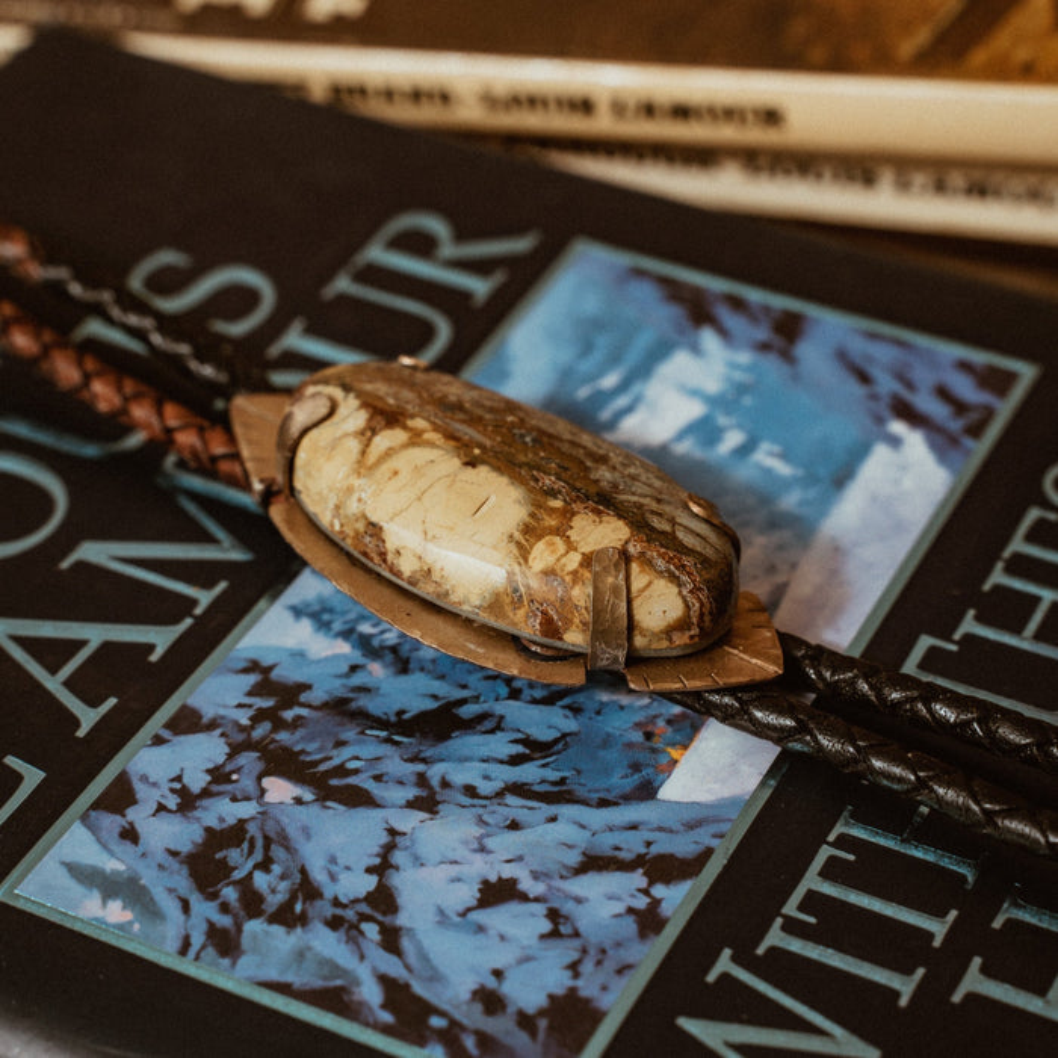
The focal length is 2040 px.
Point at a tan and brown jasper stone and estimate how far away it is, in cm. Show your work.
Pixel: (507, 511)
Endpoints: (295, 402), (733, 602)
Size in the image = sqrt((733 - 295)**2 + (602 - 402)**2) = 482 px
Real size ~ 4.5 cm
Depth = focal length * real size / size in the image = 2040 * 4.5 / 482 = 19.0 cm
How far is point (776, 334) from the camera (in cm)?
23.8
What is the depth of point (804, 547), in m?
0.215
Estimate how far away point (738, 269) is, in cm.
24.6
